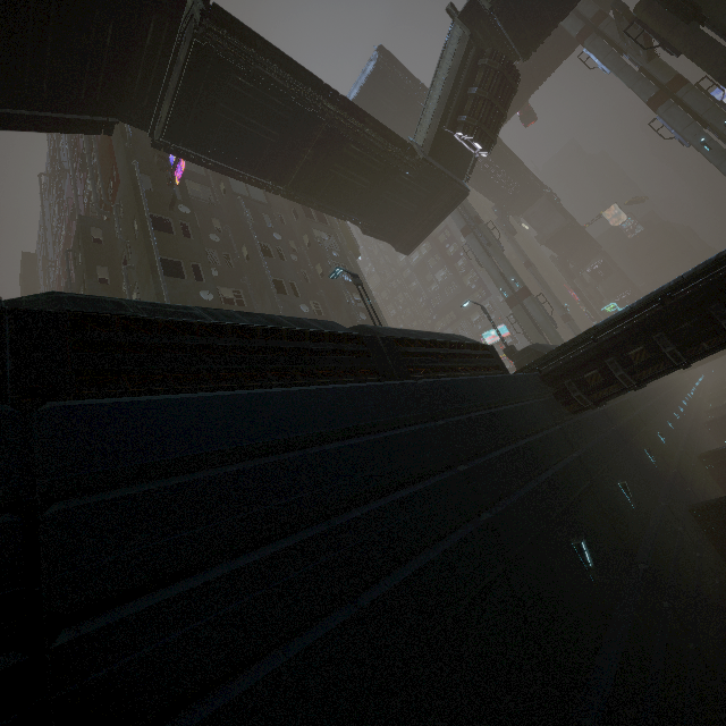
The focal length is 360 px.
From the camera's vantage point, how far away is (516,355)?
1859 centimetres

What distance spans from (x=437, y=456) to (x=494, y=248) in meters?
33.0

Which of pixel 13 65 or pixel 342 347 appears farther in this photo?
pixel 13 65

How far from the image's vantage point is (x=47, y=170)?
44625 millimetres

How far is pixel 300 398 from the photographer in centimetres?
523

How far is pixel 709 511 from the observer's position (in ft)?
49.5

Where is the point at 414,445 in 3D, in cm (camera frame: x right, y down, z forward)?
(90, 143, 630)

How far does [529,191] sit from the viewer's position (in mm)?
52875

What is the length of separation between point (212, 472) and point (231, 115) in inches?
648

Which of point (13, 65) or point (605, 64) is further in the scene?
point (605, 64)

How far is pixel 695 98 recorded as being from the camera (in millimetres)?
24938

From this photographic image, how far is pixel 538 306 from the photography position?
32125mm

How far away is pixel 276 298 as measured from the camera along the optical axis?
816 inches

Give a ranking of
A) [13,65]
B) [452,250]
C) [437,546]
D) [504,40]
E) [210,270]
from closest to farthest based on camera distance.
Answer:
[437,546], [13,65], [210,270], [504,40], [452,250]

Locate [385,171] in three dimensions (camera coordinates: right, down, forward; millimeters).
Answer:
(1261, -10893, 20688)

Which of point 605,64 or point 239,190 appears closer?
point 239,190

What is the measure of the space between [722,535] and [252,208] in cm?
2991

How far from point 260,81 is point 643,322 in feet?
53.2

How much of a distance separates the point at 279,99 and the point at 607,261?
280ft

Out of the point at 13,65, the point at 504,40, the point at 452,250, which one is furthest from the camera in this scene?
the point at 452,250

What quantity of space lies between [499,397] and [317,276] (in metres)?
20.5

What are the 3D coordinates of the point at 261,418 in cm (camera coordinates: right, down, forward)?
(-130, 71, 465)

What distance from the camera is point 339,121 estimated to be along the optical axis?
17.1 m
